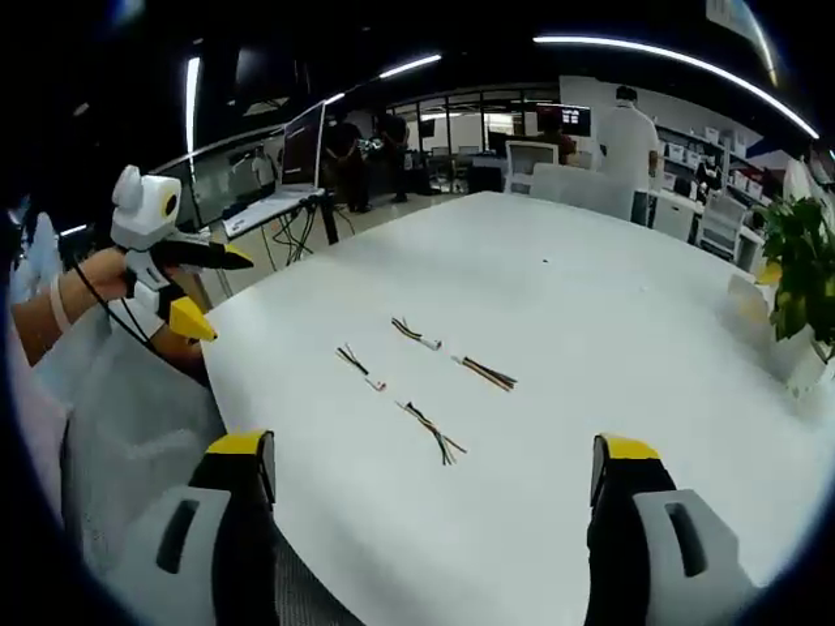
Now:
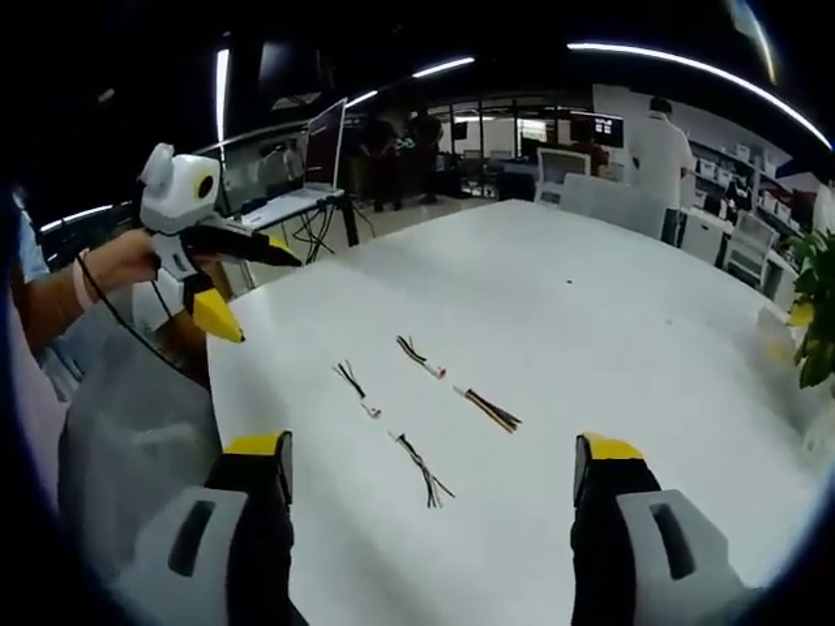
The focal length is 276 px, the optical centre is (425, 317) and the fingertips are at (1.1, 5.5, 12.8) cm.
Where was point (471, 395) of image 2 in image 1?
[468, 362]
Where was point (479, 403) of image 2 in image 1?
[476, 368]
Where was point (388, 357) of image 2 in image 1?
[385, 337]
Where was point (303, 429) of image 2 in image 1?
[311, 409]
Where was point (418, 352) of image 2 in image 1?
[412, 330]
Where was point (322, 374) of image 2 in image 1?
[324, 359]
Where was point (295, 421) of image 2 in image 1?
[302, 403]
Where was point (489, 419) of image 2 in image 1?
[487, 381]
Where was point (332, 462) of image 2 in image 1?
[343, 435]
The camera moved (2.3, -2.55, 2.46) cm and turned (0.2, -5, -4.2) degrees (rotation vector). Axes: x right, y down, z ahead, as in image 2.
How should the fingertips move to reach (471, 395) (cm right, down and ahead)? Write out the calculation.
In image 1: (468, 362)
Lens distortion: too large to triangulate
Depth ~ 28.2 cm
Right of the camera ~ 4.8 cm
Down from the camera ~ 8.4 cm
From the fingertips = (right, down, depth) - fingertips = (4.8, 8.4, 28.2) - (1.1, 5.5, 12.8) = (3.7, 2.9, 15.4) cm
Between the fingers? no
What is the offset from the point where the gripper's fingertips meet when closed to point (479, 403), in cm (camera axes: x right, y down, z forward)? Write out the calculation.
In image 1: (476, 368)
Lens distortion: too large to triangulate
Depth ~ 27.3 cm
Right of the camera ~ 5.6 cm
Down from the camera ~ 9.0 cm
From the fingertips = (right, down, depth) - fingertips = (5.6, 9.0, 27.3) - (1.1, 5.5, 12.8) = (4.5, 3.5, 14.5) cm
Between the fingers? no
